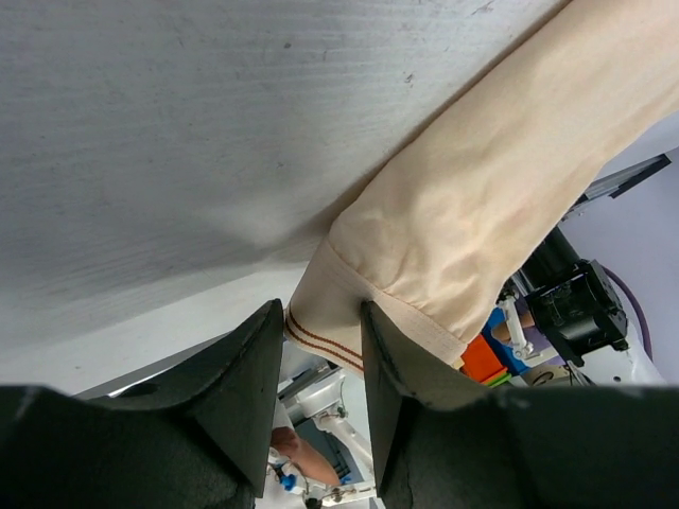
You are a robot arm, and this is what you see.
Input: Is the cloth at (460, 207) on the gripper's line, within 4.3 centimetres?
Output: No
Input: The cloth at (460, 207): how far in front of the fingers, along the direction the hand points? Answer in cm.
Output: That'd be 1.5 centimetres.
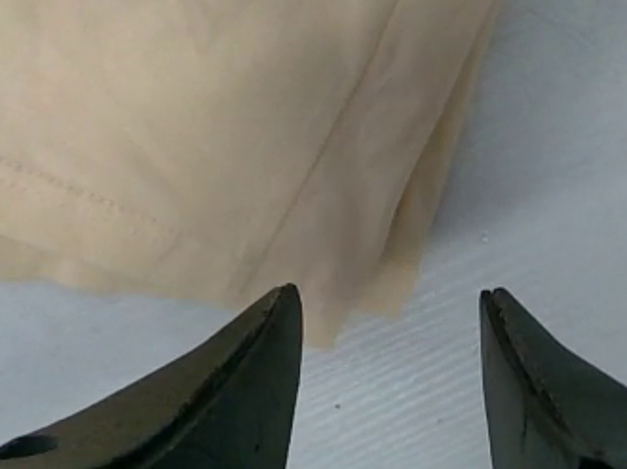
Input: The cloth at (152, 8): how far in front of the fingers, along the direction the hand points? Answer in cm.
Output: That'd be 5.6 centimetres.
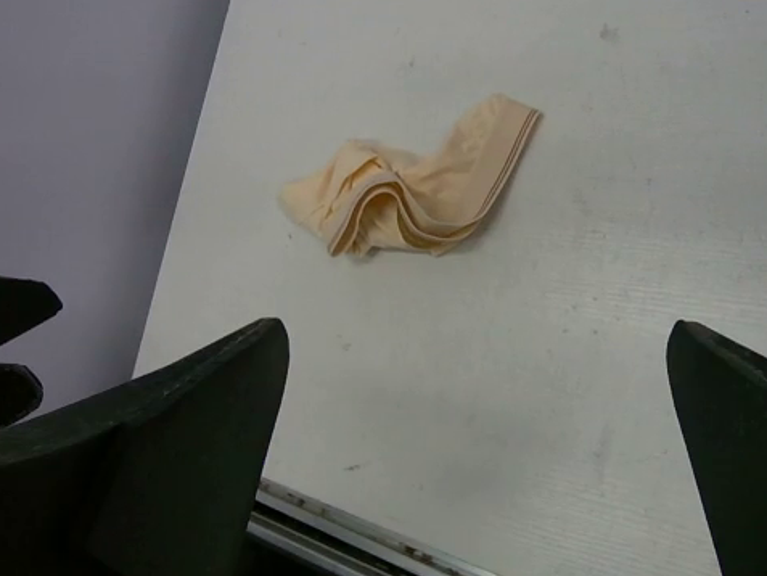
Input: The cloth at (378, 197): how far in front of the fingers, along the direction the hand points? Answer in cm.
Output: That'd be 28.9 centimetres.
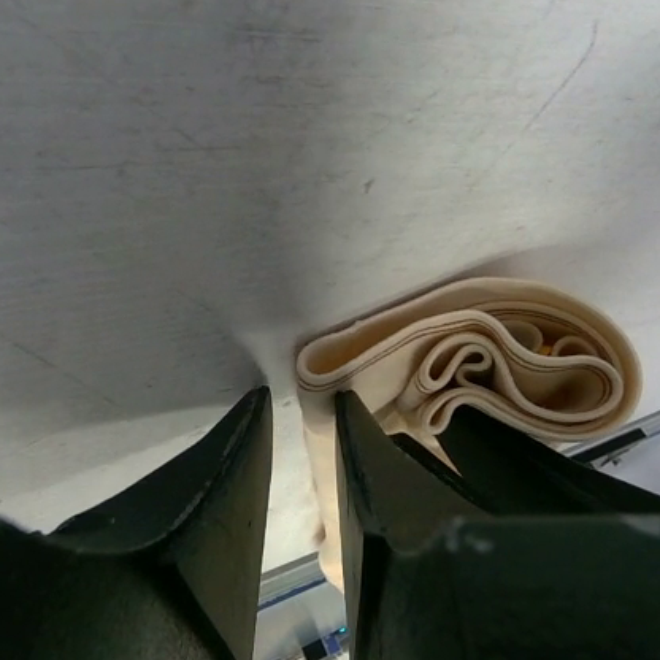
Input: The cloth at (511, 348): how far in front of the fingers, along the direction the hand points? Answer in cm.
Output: That'd be 0.8 centimetres.
